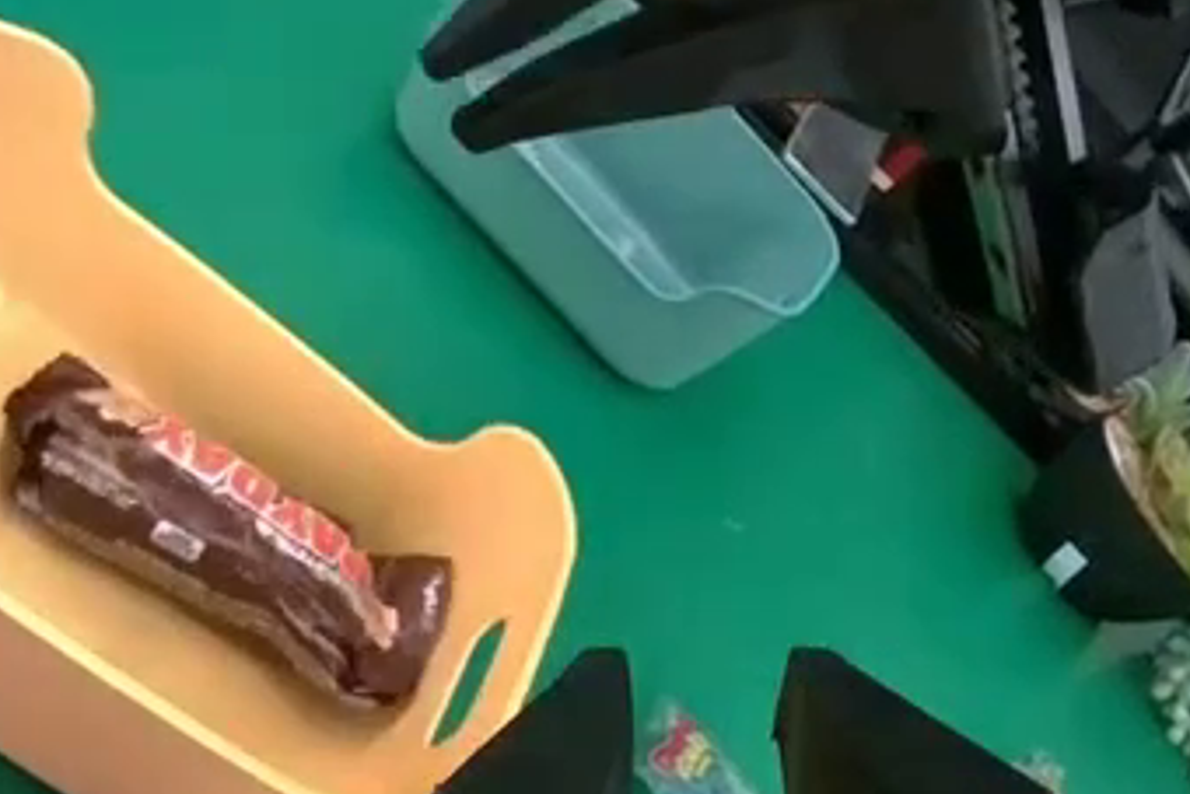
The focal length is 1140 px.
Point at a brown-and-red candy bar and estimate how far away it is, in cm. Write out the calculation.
Location: (138, 484)
Endpoints: (4, 415), (429, 650)
Apparent size = √((429 − 4)² + (650 − 415)²) = 486 px
Real size ≈ 9.4 cm
Distance = focal length × real size / apparent size = 1140 × 9.4 / 486 = 22.0 cm
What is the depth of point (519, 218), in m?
0.367
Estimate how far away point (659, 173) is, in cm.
43.7
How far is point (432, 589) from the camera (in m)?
0.248
